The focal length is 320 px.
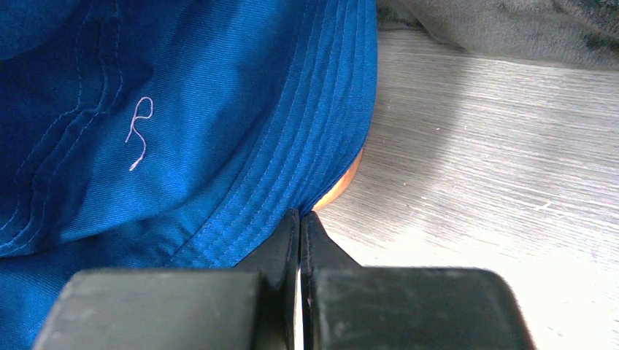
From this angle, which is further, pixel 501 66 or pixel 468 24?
pixel 501 66

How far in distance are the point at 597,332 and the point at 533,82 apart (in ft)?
0.63

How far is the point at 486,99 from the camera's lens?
27.0 cm

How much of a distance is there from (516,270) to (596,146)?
4.32 inches

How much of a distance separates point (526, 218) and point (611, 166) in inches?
2.55

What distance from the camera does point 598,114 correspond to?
232 millimetres

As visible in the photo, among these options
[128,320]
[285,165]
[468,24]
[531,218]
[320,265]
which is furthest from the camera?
[531,218]

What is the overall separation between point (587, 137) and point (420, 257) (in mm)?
157

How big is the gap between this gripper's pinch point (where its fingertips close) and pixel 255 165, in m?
0.03

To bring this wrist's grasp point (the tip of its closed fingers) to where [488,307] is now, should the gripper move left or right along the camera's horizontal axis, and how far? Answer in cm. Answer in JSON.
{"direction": "right", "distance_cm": 2.2}

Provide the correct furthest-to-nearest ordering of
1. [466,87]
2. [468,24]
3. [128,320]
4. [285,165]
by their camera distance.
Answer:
[466,87] → [468,24] → [285,165] → [128,320]

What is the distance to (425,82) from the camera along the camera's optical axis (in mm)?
296

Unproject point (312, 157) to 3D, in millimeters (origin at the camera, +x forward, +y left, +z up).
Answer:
(147, -3, 10)

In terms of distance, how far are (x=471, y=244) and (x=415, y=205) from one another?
56mm

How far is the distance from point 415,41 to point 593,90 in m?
0.15

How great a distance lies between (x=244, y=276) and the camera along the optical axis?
0.04 meters

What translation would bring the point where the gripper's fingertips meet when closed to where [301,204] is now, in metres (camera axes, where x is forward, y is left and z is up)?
(0.000, -0.001, 0.006)

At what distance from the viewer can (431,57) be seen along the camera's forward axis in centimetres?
29.5

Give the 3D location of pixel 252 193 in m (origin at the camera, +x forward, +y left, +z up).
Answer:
(0.149, 0.025, -0.007)

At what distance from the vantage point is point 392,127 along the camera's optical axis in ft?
1.02

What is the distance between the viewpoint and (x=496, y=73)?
0.877 ft

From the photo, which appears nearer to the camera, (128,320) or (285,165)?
(128,320)

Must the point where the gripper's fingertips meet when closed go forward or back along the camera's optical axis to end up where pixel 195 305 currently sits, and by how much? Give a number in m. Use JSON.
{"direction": "back", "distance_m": 0.117}

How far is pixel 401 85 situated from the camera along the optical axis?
1.011 feet

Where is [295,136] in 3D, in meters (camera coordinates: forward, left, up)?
(0.147, 0.005, 0.020)

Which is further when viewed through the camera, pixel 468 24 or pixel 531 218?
pixel 531 218

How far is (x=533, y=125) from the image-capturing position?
0.824 feet
